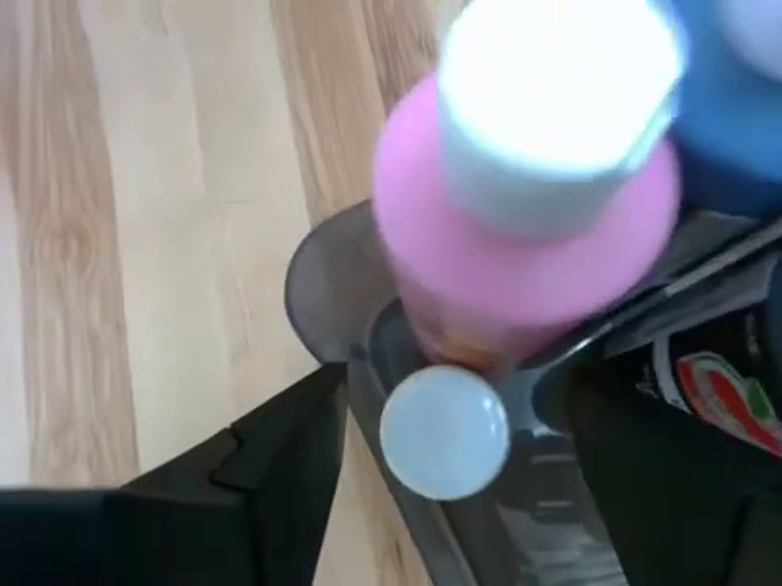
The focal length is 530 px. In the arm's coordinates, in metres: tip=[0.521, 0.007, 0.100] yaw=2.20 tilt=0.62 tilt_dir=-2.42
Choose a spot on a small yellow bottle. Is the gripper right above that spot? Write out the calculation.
Small yellow bottle: pixel (445, 432)
Where the gripper would land: (461, 387)
Gap right in the image ≈ -0.004 m
Gap up in the image ≈ -0.009 m
Image right, in the arm's axes = (cos(yaw), sin(yaw)) = (cos(2.20), sin(2.20)) = (-0.589, 0.808)
Image up, in the arm's axes = (-sin(yaw), cos(yaw)) = (-0.808, -0.589)
Move = gap right × image right + gap up × image up = -0.004 × (-0.589, 0.808) + (-0.009) × (-0.808, -0.589) = (0.010, 0.002) m
New position = tip + move = (0.521, 0.007) + (0.010, 0.002) = (0.531, 0.009) m
Length of the move = √(0.010² + 0.002²) = 0.010 m
Lined up (within 0.02 m)? 0.010 < 0.02, so yes
